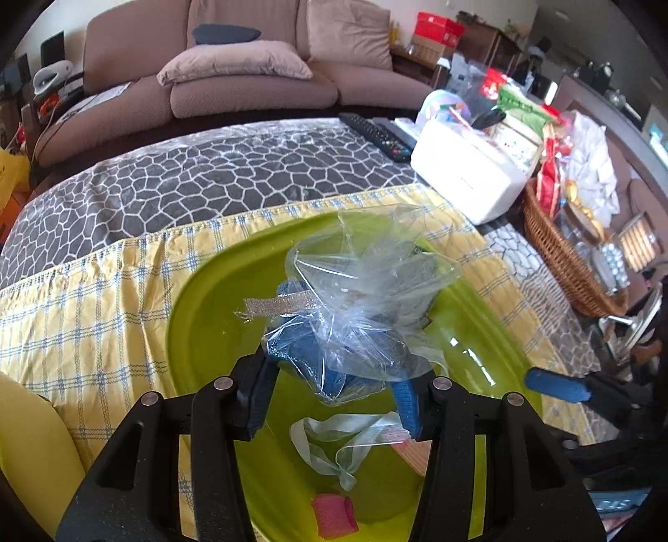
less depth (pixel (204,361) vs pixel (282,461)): Pixel (282,461)
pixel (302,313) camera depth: 9.7 centimeters
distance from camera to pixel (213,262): 17.8 centimeters
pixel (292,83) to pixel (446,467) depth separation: 67.0 centimeters
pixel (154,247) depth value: 21.7 centimeters
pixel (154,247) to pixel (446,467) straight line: 28.1 centimeters
